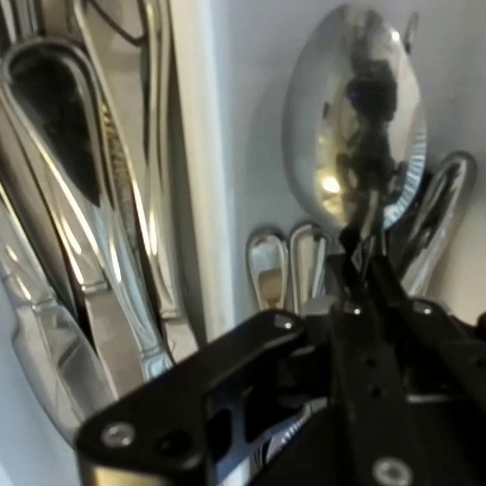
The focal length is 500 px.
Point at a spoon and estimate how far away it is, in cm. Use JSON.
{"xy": [355, 110], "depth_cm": 14.6}
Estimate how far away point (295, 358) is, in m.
0.12
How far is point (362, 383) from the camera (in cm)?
9.2
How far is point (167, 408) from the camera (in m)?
0.09
